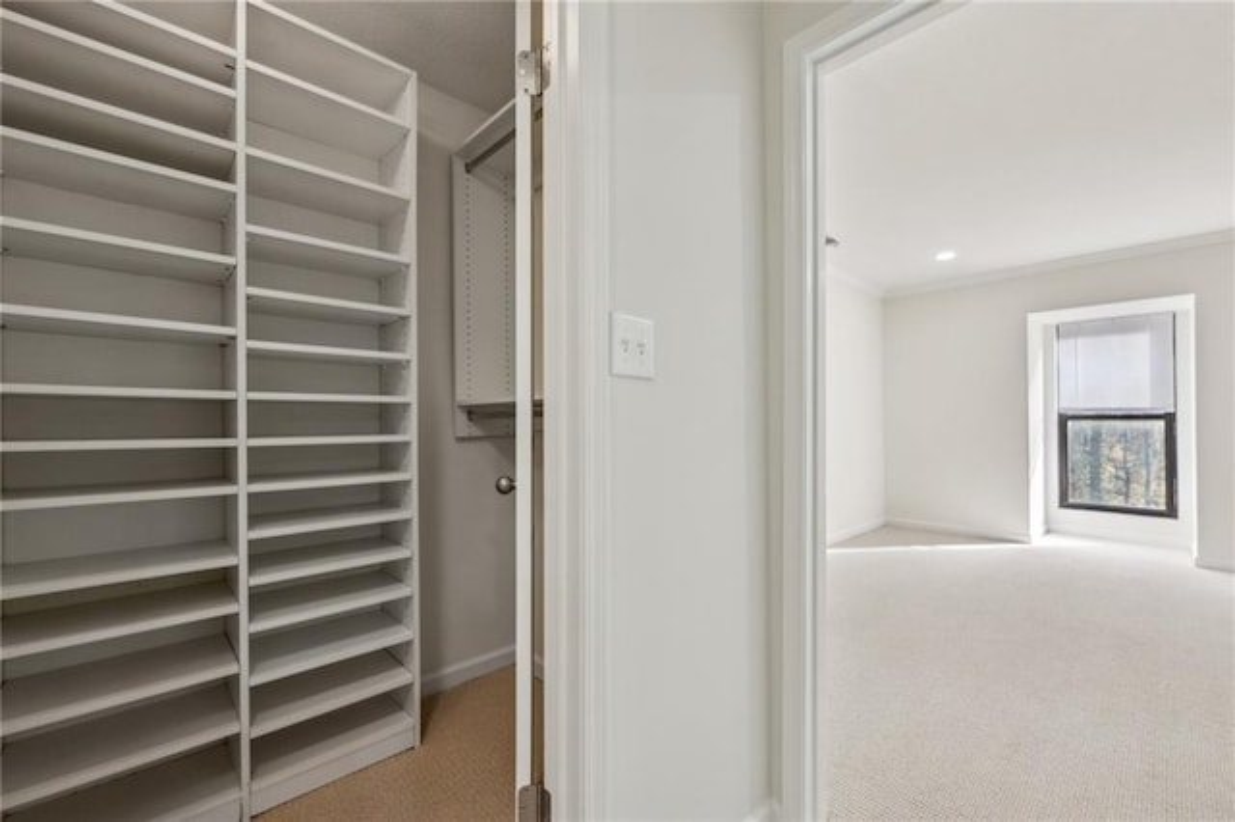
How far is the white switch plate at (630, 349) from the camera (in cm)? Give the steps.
Edges: (633, 315), (632, 378)
Real size ~ 12.9 cm
Size in the image = sqrt((633 - 632)**2 + (378 - 315)**2) = 63 px
Focal length ~ 560 px
Distance from the camera = focal length * real size / size in the image = 560 * 12.9 / 63 = 114.7 cm
